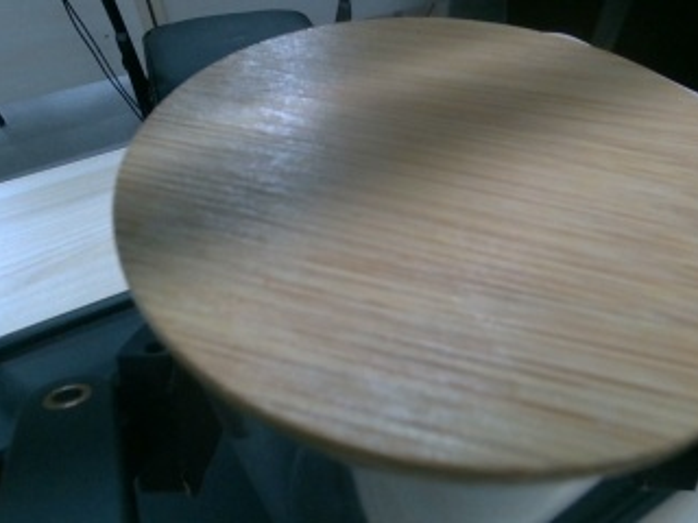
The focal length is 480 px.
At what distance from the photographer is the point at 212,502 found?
18.3 cm

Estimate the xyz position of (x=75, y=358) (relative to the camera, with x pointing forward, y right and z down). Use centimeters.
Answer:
(22.7, -13.1, 4.7)

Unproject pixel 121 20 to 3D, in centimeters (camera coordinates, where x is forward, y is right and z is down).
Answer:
(83.7, -40.4, -42.7)

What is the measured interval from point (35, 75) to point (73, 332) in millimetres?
1340

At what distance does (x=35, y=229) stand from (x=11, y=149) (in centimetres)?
158.5

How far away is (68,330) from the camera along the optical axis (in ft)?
0.779

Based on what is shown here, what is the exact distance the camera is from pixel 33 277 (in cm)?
28.0

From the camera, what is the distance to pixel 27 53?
1.215 meters

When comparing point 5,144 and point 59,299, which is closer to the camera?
point 59,299

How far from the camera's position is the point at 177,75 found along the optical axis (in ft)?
3.109

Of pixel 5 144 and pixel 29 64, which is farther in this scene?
pixel 5 144

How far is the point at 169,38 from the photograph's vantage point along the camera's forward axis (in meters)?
1.065

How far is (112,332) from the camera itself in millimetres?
237

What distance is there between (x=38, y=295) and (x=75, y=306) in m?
0.026

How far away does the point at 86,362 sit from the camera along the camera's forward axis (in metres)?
0.225

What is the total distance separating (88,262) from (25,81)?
129.1 cm

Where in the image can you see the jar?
(459, 493)
